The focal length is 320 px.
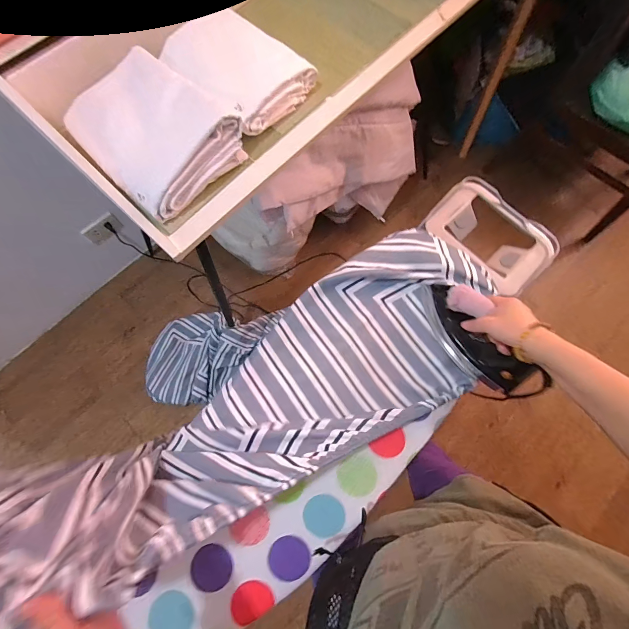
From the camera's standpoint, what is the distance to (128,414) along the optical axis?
1.20 meters

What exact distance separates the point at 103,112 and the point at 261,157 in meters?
0.28

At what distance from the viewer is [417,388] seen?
0.56m

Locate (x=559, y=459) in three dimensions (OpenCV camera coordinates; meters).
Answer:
(0.843, 0.498, 1.091)

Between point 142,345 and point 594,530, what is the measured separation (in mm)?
1761

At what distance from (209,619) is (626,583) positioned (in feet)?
1.69

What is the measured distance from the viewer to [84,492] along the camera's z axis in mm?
350

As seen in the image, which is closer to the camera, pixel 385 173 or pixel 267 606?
pixel 267 606

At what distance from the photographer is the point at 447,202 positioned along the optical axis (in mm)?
696

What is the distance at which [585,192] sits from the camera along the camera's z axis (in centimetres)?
135.3

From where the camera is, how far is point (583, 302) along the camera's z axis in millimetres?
1419

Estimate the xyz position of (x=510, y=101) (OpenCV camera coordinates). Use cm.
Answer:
(79.0, -85.6, 127.5)

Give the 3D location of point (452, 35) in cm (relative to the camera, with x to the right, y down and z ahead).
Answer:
(51.8, -105.1, 119.3)

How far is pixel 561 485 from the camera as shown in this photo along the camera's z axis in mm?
1099

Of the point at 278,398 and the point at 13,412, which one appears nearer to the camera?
the point at 278,398

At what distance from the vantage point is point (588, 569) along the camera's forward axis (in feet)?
0.61

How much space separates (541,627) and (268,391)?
437mm

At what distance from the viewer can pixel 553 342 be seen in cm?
38.9

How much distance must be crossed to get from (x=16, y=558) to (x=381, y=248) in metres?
0.65

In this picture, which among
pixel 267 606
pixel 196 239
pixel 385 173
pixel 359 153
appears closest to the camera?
pixel 267 606

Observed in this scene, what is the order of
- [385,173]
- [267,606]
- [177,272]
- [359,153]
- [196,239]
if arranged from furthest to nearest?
[177,272], [385,173], [359,153], [196,239], [267,606]

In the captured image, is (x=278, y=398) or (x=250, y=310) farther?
(x=250, y=310)

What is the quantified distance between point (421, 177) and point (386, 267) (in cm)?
106.2
